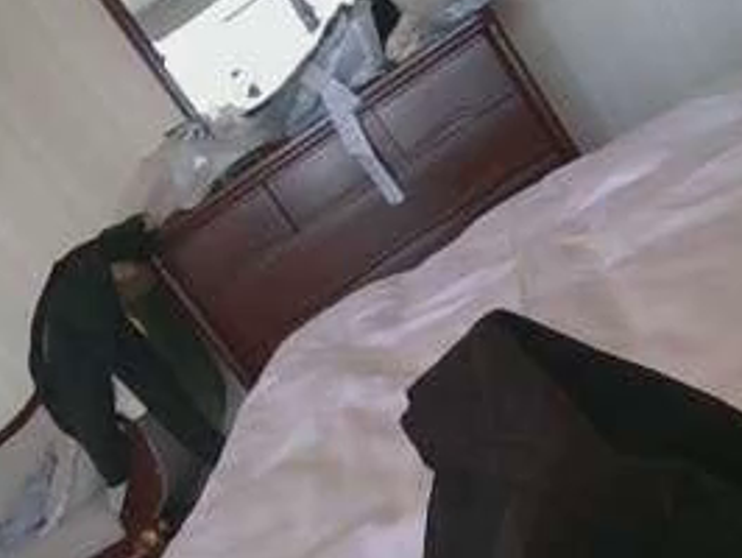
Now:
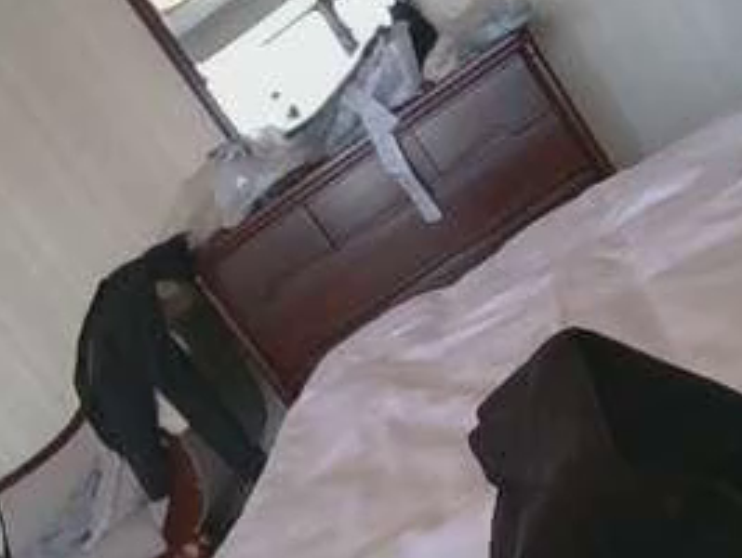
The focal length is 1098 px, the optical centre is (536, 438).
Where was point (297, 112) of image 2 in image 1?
[256, 91]
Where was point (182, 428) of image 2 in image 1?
[140, 413]
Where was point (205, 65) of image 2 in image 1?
[162, 43]
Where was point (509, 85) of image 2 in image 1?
[473, 65]
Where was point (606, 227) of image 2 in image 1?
[569, 212]
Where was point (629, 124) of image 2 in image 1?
[594, 106]
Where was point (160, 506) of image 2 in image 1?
[118, 491]
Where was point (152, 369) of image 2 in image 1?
[108, 353]
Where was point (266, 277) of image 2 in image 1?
[226, 259]
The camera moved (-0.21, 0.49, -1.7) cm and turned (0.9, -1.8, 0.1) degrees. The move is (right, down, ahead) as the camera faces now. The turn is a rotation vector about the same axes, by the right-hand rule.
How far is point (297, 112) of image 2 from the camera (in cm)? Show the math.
Same point in image 1: (256, 91)
Lens distortion: small
Corrected for the turn = (256, 91) rotated by (-0.9, 1.8, -0.1) degrees = (293, 113)
Disparity in x = 293 - 297 = -4 px, too small to triangulate
Depth ≈ 325.8 cm
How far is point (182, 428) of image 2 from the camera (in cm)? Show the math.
Same point in image 1: (140, 413)
Lens distortion: small
Corrected for the turn = (140, 413) rotated by (-0.9, 1.8, -0.1) degrees = (179, 431)
Disparity in x = 179 - 182 = -3 px, too small to triangulate
Depth ≈ 290.1 cm
